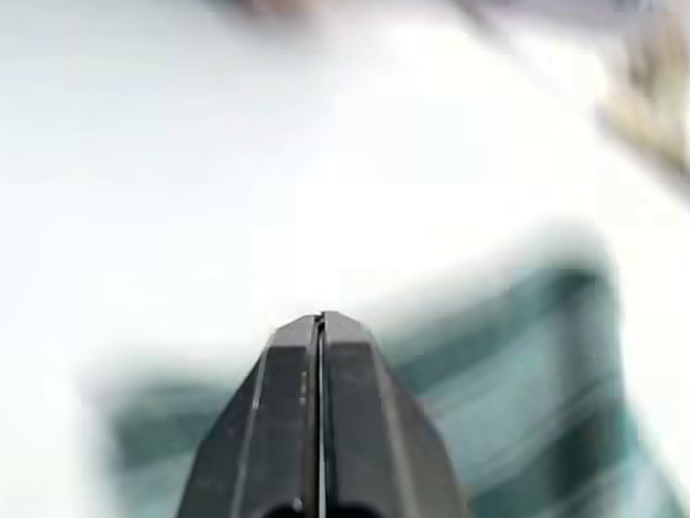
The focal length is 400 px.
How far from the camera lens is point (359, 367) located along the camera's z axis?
0.069 m

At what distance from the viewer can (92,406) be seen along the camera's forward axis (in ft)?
0.387

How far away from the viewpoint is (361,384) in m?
0.065

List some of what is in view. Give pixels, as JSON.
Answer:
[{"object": "T-shirt", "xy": [540, 380]}]

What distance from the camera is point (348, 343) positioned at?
0.246 feet

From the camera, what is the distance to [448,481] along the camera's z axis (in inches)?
2.25

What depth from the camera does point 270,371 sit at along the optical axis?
0.235ft

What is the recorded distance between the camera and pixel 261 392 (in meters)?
0.067
